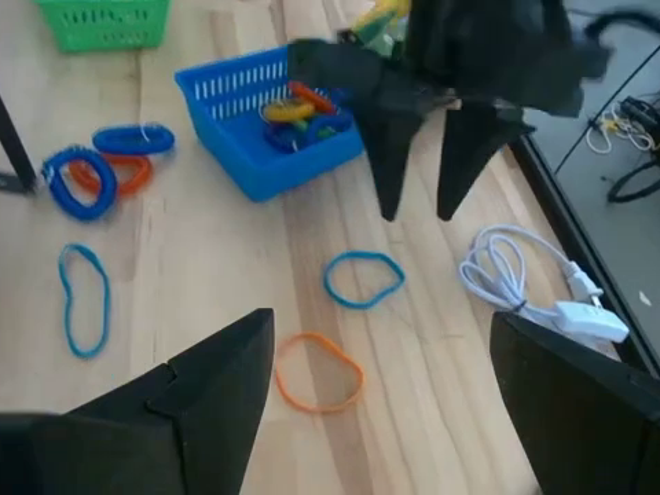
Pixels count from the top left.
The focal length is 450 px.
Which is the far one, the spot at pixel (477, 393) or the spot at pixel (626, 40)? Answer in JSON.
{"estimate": "spot at pixel (626, 40)"}
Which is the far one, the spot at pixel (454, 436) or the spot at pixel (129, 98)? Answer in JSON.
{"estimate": "spot at pixel (129, 98)"}
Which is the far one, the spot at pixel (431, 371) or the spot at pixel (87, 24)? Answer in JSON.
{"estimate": "spot at pixel (87, 24)"}
